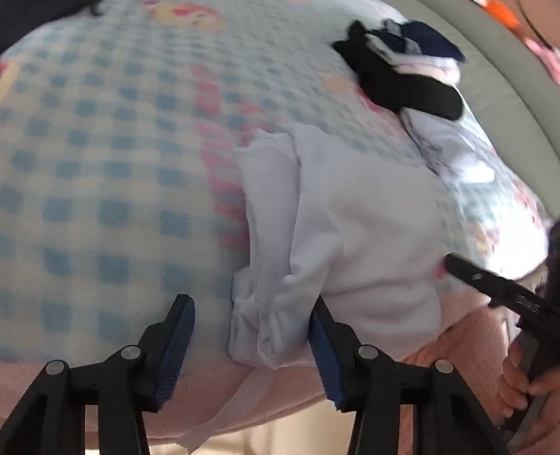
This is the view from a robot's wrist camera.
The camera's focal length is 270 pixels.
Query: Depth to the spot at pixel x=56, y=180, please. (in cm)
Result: 10.3 cm
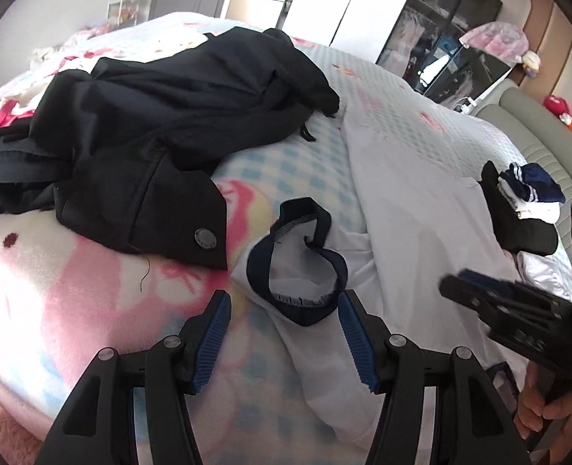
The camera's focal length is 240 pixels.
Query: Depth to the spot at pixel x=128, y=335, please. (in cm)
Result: 7.2 cm
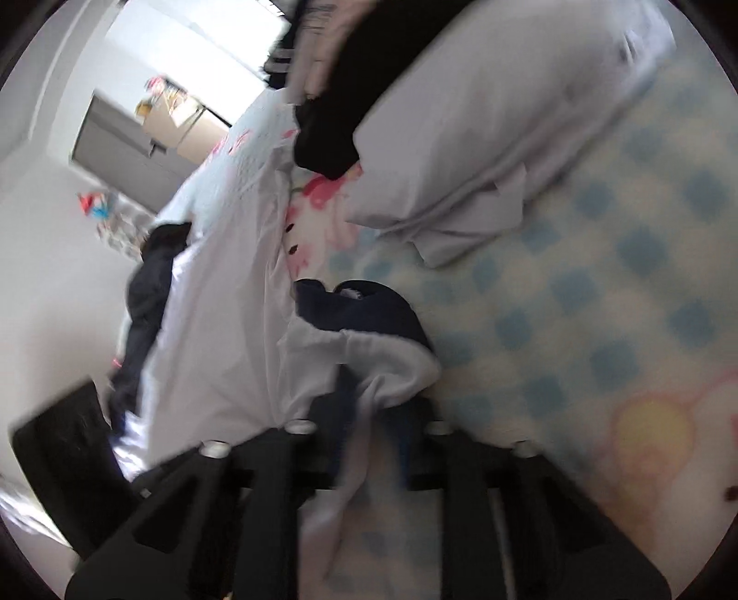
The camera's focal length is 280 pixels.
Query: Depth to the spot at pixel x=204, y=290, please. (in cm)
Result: 35.4 cm
